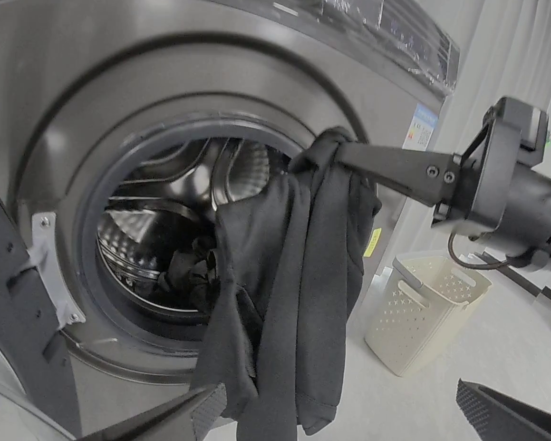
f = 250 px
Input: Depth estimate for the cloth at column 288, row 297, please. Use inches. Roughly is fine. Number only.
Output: 6
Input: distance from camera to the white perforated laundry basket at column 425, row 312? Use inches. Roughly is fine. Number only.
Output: 22
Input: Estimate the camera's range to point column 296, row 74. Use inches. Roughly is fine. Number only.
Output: 9
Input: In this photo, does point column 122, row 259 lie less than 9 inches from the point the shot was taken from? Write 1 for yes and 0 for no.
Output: 0
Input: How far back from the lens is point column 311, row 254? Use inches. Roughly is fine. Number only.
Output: 7
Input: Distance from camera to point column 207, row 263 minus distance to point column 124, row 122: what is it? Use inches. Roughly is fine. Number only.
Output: 10
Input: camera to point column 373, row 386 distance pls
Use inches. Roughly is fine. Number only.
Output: 24
